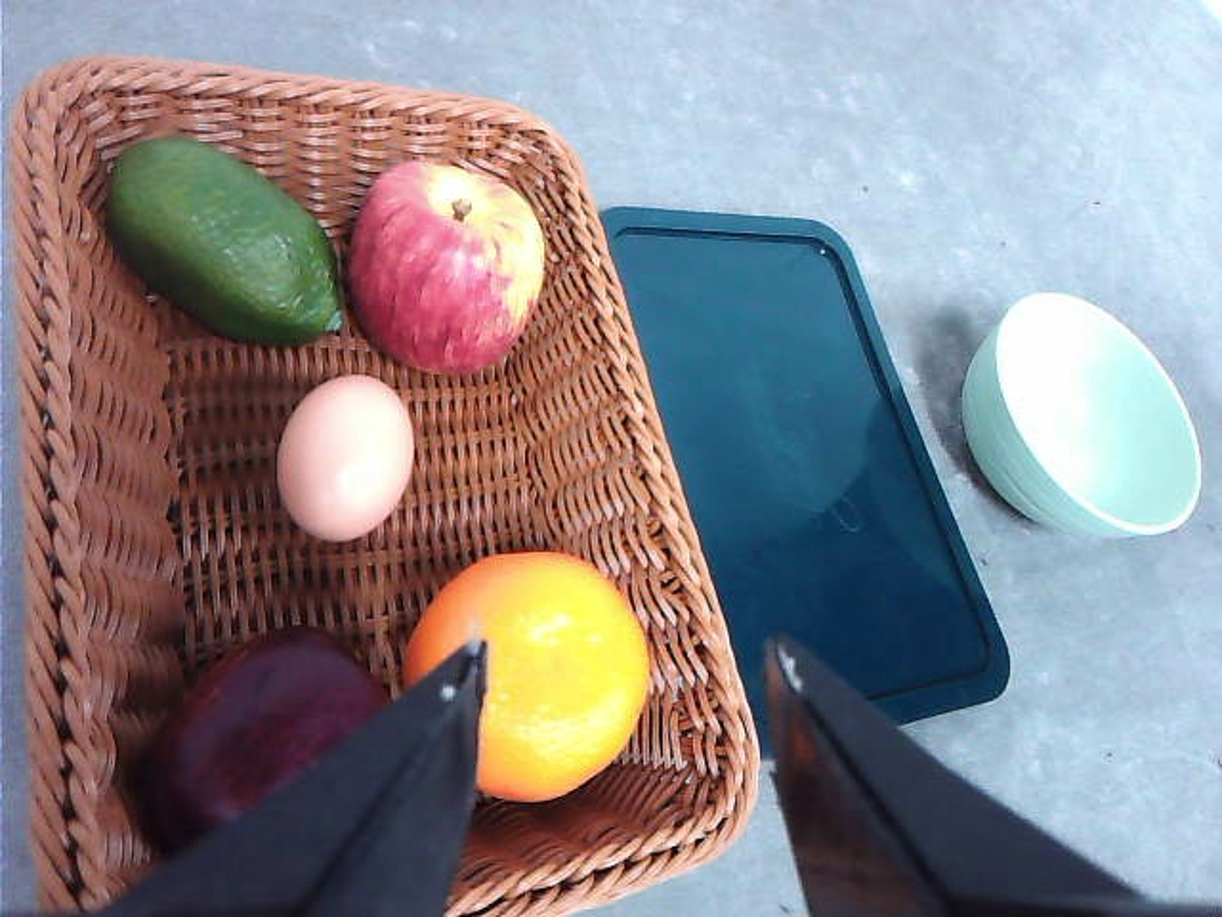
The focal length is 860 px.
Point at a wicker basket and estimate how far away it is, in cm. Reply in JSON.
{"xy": [594, 461], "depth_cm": 33.5}
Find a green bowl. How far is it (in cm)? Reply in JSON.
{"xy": [1083, 413], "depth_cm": 54.2}
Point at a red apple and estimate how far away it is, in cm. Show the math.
Position in the image: (443, 264)
Edges: (418, 367), (470, 171)
Size in the image = sqrt((470 - 418)^2 + (367 - 171)^2) = 203 px
Physical size ≈ 7.6 cm
Depth = focal length * physical size / size in the image = 860 * 7.6 / 203 = 32.2 cm
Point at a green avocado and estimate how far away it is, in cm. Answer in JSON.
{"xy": [222, 237], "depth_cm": 28.9}
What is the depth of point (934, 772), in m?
0.089
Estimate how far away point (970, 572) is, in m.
0.439
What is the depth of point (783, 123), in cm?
54.2
